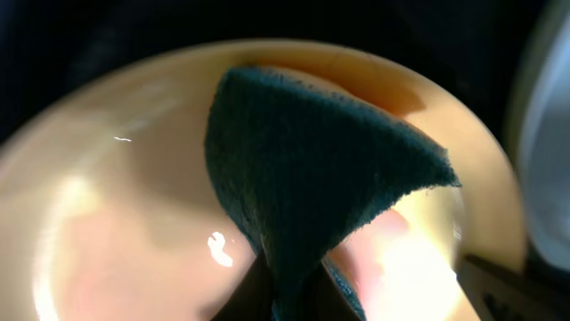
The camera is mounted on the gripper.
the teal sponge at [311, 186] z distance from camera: 7.2 cm
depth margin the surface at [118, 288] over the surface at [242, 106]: 2.7 cm
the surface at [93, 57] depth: 7.9 cm
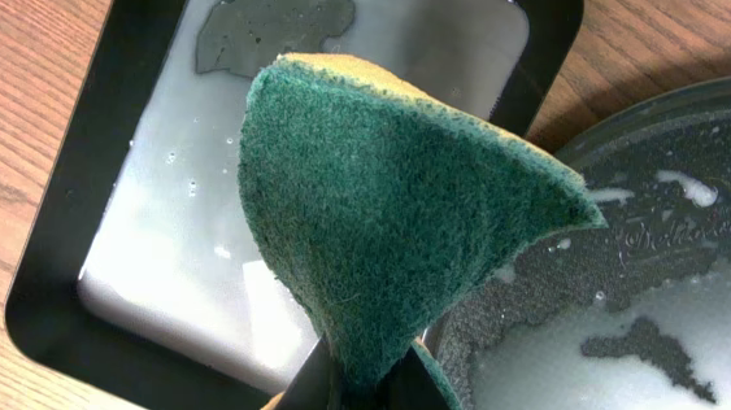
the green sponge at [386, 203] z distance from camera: 7.0 cm
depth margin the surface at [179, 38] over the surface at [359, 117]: 14.6 cm
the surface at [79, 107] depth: 18.1 cm
